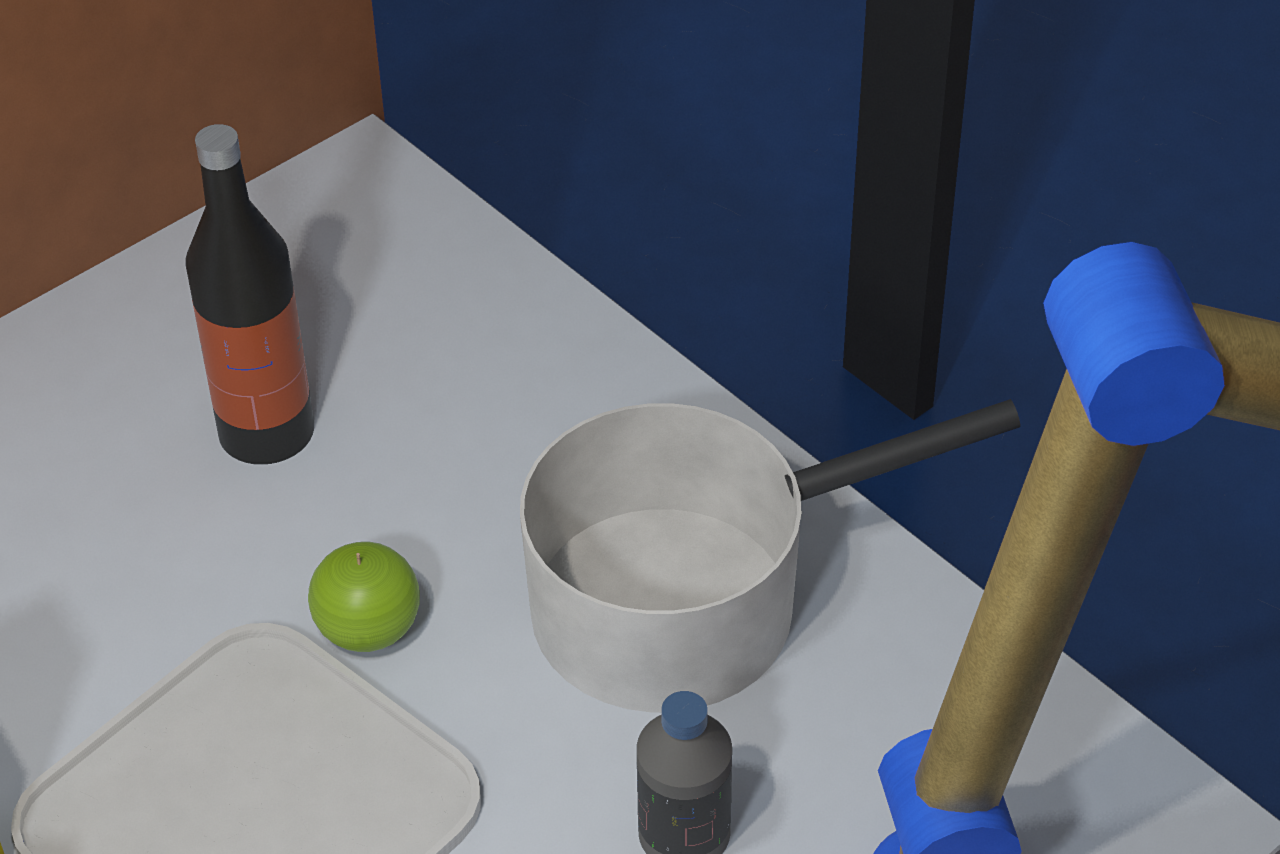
Operator: How far apart are the tray at (254, 765) and the surface at (254, 361) in real space, point to point? No need to be exact.
Robot: 1 ft
Operator: How far into the scene is the pot at (682, 545), counting from the camera? No need to be exact.
Robot: 6 ft
Operator: Which is the far one, the bottle at (246, 314) or the surface at (153, 245)?
Robot: The surface at (153, 245)
Operator: What depth would a depth sensor at the camera report for the surface at (327, 577)? No need to be exact.
Robot: 6 ft
Operator: Which sits further from the lens, the surface at (222, 791) or the surface at (137, 310)?
Robot: The surface at (137, 310)
Operator: Work out how far the bottle at (246, 314) is from the surface at (1268, 637). No need to be exact.
Robot: 5 ft
Operator: camera to the tray at (254, 765) distance pls
No need to be exact.
Robot: 6 ft
